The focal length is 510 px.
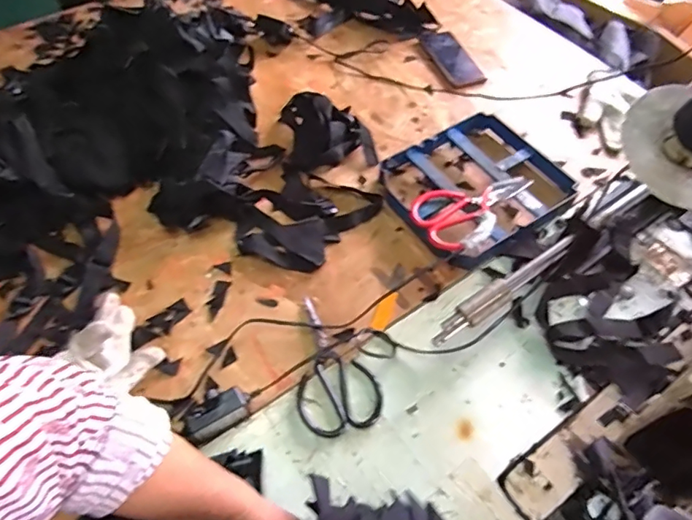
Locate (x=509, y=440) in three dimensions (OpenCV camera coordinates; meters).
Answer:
(0.194, 0.215, 0.604)

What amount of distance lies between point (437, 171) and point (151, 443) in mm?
597

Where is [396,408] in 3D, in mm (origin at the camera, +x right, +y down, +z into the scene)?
(62, 181, 619)

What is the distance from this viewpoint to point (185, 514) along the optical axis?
40.1 centimetres

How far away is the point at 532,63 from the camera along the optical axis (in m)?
1.017

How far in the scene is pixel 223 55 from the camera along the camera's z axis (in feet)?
2.717

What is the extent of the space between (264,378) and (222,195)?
0.908 ft

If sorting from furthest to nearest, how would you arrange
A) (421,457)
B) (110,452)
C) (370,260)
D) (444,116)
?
(444,116), (370,260), (421,457), (110,452)

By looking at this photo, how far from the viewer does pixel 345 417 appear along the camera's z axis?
604mm

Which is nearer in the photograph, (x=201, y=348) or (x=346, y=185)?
(x=201, y=348)

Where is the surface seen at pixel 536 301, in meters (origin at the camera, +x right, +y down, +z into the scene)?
(0.258, 0.056, 0.686)

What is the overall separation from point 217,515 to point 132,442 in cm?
10.0

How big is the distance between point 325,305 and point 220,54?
17.87 inches

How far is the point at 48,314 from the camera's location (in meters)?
0.691

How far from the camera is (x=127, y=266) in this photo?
73.6 centimetres

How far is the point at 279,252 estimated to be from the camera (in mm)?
746

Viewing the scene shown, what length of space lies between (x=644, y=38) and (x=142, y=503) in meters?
1.445

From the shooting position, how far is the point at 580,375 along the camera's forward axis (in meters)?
0.651

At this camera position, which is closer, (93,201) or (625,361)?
(625,361)

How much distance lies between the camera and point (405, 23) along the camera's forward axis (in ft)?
3.483

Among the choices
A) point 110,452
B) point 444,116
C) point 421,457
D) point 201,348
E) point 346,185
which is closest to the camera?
point 110,452

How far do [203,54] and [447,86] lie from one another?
17.68 inches

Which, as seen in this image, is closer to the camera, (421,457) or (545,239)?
(421,457)
